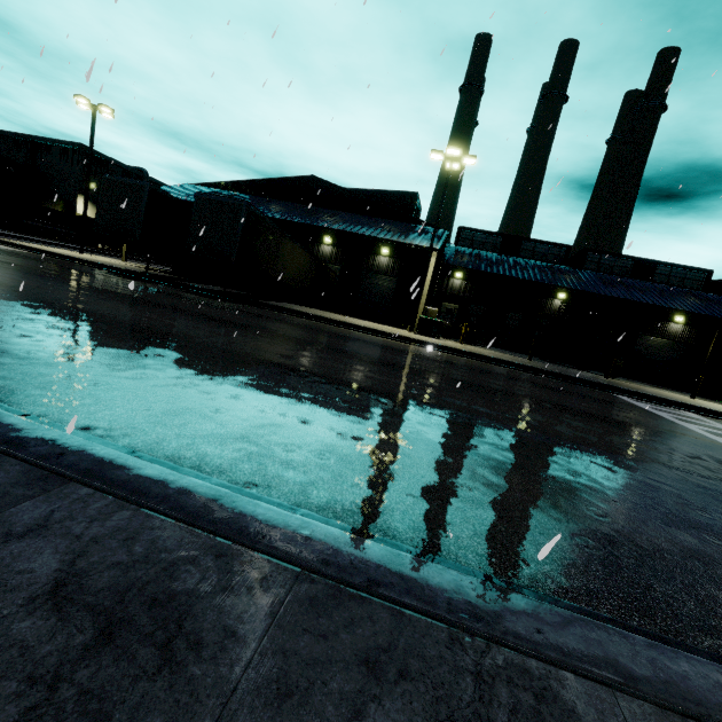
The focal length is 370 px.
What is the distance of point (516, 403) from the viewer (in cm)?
807

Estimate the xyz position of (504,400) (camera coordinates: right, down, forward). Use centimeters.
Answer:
(319, 88, 817)

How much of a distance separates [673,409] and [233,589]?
17887mm

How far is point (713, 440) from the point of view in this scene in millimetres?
9105

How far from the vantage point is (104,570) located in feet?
4.51

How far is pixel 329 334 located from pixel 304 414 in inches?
365

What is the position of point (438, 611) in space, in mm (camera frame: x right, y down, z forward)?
(318, 1032, 1510)

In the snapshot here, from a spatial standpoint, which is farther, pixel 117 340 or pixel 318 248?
pixel 318 248

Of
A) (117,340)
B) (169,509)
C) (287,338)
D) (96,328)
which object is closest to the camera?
(169,509)

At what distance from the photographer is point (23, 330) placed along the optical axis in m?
5.18

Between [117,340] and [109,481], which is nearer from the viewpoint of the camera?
[109,481]

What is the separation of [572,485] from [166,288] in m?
18.2

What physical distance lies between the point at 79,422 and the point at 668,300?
35.9 metres

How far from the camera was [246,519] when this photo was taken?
180 centimetres

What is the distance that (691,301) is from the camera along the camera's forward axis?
28.3m

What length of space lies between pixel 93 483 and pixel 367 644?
59.5 inches

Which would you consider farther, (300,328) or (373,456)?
(300,328)

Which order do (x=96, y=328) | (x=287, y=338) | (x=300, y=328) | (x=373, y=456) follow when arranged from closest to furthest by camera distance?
(x=373, y=456)
(x=96, y=328)
(x=287, y=338)
(x=300, y=328)

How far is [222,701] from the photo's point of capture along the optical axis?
3.42 feet

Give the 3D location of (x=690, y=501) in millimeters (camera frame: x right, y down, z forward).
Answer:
(3919, 1670, 4383)

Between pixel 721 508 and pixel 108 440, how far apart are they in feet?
21.4

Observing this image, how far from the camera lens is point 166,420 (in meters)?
3.38

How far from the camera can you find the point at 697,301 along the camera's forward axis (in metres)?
28.4
